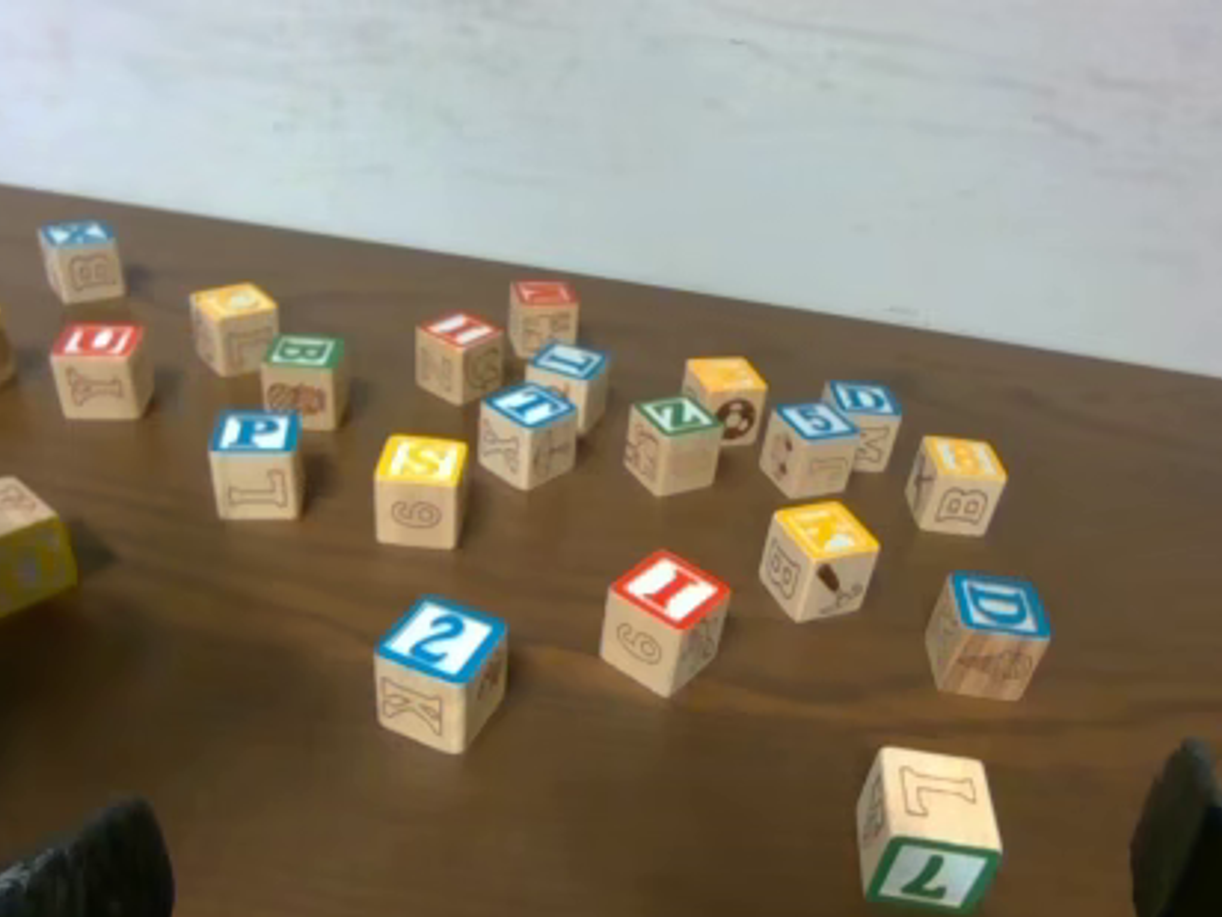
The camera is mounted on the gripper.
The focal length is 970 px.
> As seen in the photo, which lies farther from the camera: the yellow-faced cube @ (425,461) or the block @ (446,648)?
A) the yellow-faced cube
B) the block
A) the yellow-faced cube
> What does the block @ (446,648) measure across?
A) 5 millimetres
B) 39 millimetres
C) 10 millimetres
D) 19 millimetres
B) 39 millimetres
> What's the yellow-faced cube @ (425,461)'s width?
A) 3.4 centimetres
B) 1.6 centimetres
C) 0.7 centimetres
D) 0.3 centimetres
A) 3.4 centimetres
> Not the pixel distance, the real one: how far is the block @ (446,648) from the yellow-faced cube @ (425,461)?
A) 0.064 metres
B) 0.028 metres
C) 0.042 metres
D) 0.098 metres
D) 0.098 metres
